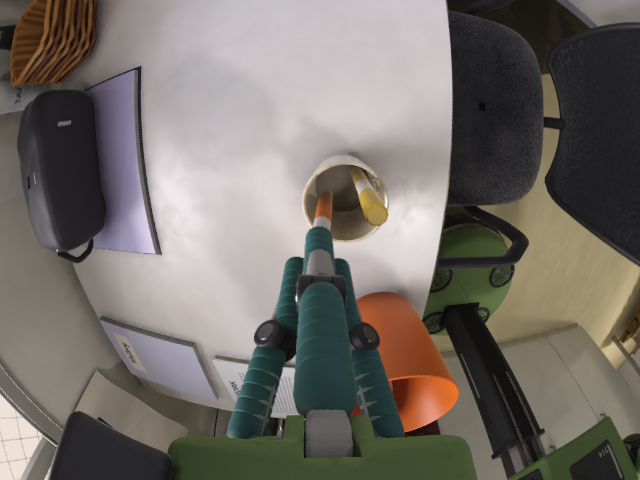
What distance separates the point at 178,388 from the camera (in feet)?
1.56

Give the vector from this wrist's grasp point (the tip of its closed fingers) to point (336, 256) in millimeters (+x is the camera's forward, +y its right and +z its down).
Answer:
(183, 21, 5)

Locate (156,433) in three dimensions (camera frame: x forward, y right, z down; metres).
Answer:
(0.417, -0.415, 0.491)

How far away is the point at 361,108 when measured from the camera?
0.782 feet

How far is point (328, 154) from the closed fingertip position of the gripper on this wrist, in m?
0.17

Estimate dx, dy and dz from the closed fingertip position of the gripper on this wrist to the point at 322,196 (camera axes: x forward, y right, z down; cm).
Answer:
(8.4, 0.3, -5.2)

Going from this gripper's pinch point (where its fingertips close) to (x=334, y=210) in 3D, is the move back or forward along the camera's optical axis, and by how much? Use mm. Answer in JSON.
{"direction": "forward", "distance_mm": 151}

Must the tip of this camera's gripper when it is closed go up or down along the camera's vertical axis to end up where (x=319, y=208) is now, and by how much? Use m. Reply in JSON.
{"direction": "up", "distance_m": 0.039}

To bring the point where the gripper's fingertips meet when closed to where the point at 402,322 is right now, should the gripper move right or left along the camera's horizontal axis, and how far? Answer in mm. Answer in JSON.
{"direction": "right", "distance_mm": 94}

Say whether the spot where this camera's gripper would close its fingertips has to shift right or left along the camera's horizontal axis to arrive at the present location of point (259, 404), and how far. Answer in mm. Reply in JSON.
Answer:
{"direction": "left", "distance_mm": 20}

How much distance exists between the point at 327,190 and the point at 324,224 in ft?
0.24

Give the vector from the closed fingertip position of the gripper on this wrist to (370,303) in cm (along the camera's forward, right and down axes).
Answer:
(18.2, 6.5, 6.5)

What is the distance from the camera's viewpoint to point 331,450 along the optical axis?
32mm

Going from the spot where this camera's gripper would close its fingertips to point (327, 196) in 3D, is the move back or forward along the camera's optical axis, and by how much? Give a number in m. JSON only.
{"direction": "forward", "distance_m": 0.084}

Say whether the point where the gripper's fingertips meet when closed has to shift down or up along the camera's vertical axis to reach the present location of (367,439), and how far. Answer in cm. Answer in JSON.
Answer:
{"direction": "down", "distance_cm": 1.8}

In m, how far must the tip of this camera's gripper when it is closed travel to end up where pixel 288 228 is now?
0.18

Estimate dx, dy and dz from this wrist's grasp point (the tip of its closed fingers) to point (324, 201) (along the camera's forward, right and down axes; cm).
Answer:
(7.2, 0.5, -4.6)

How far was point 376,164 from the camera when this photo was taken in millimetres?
263
